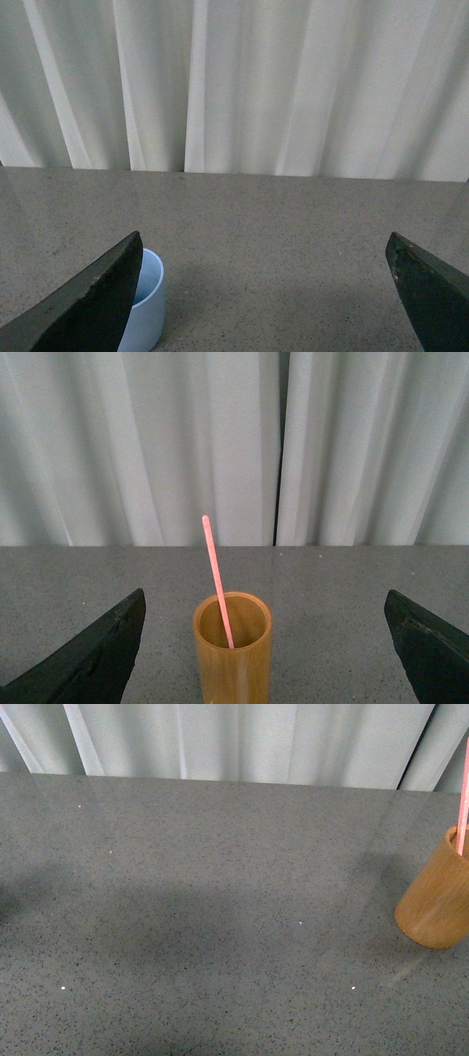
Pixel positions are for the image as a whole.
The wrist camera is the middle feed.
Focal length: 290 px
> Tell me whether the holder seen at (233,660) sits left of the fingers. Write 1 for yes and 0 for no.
1
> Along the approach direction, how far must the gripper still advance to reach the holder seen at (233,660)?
Around 94 mm to go.
